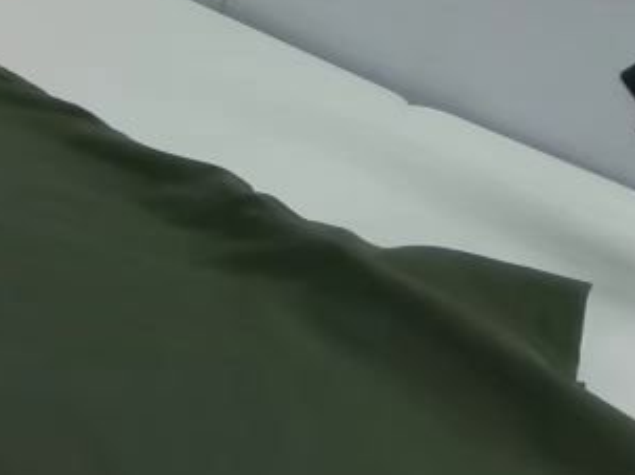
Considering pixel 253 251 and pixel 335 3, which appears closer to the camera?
pixel 253 251

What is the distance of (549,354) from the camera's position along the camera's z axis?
1.799ft

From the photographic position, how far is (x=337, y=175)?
0.71 metres

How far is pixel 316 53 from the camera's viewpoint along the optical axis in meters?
0.97

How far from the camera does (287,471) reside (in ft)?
1.36

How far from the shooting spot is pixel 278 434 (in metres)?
0.44

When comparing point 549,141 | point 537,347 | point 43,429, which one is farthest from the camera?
point 549,141

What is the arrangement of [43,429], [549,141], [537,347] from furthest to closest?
[549,141]
[537,347]
[43,429]

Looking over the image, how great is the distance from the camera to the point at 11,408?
0.40 m

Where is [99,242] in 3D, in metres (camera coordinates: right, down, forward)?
(-0.092, 0.002, 0.537)

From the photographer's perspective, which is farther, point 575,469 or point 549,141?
point 549,141

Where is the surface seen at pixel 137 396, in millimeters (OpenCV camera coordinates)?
(-61, 54, 431)

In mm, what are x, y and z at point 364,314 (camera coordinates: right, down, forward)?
(19, 32, 531)

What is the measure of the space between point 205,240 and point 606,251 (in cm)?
26.4

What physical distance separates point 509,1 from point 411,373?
45.1 cm

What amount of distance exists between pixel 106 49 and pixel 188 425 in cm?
43.9

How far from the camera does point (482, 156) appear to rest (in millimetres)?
835

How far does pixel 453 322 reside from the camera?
1.726 ft

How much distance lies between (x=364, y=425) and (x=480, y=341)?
0.267 ft

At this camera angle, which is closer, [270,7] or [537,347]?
[537,347]

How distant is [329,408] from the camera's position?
46.1cm

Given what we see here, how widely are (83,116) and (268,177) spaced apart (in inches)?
4.04

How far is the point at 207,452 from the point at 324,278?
0.497 feet
